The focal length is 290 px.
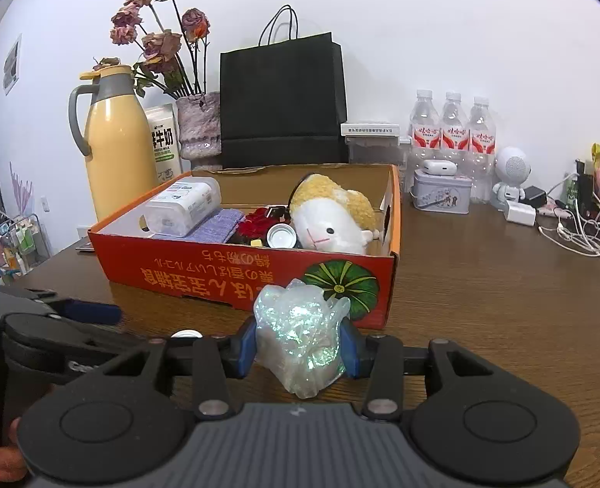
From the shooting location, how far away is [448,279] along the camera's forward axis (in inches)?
10.72

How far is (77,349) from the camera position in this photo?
82mm

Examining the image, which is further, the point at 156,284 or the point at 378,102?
the point at 378,102

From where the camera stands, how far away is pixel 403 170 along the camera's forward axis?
48.1 cm

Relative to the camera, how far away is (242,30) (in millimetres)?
545

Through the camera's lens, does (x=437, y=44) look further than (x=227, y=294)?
Yes

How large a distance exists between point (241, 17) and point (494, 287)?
74.1cm

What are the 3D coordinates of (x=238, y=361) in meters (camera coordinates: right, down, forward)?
(-0.020, 0.039, 0.088)

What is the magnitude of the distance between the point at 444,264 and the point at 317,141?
0.323 metres

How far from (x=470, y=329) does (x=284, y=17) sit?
2.255ft

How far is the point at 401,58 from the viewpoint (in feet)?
1.584

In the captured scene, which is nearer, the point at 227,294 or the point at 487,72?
the point at 227,294

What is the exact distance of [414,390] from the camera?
14.7 centimetres

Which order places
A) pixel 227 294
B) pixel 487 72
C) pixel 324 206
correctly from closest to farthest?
pixel 227 294
pixel 324 206
pixel 487 72

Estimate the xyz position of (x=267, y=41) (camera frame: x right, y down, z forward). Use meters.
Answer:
(-0.074, -0.469, 0.547)

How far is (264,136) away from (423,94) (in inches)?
13.09

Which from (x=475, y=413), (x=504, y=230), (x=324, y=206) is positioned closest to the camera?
(x=475, y=413)

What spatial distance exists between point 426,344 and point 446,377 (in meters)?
0.149

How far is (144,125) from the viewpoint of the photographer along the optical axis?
43.0cm

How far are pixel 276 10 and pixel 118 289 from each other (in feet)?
2.135

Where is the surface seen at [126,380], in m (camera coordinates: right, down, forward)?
(-0.043, 0.034, 0.056)

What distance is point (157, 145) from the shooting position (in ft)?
1.840

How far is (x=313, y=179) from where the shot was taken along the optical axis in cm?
29.2
